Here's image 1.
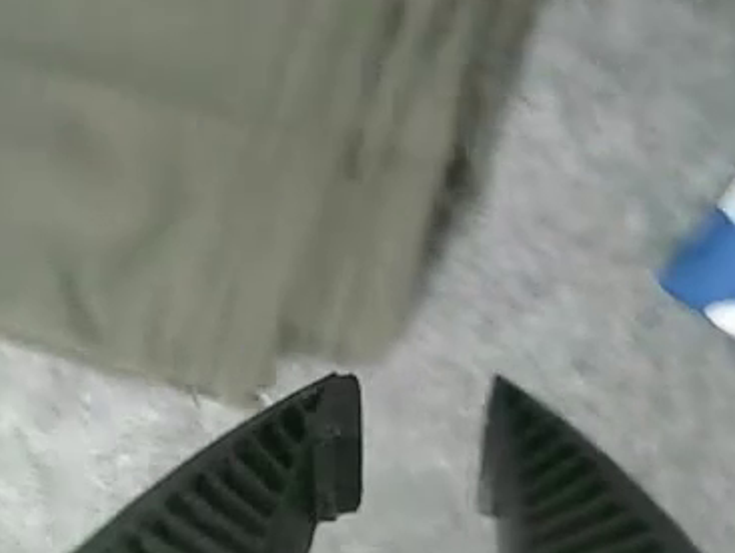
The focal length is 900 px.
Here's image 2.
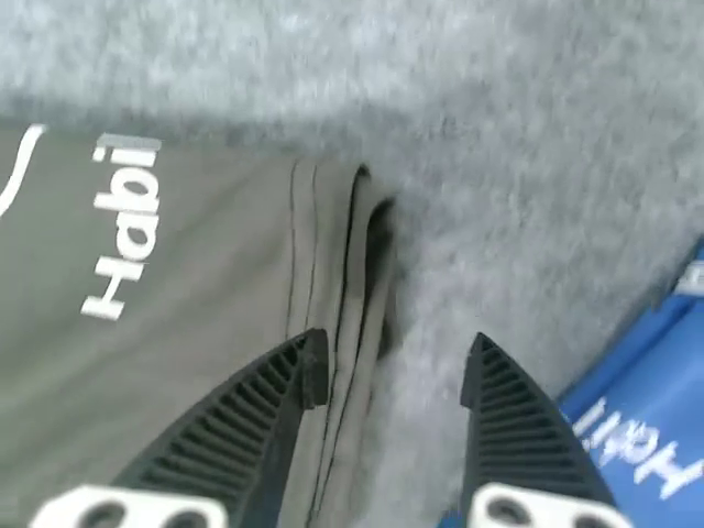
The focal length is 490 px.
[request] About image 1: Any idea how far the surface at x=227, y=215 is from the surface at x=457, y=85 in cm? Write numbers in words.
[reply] Six centimetres.
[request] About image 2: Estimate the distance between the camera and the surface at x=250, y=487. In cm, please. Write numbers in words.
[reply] Eight centimetres.
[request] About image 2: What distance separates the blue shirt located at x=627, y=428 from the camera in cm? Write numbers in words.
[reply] Eighteen centimetres.
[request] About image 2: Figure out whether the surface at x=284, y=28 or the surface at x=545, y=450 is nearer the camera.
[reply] The surface at x=545, y=450.
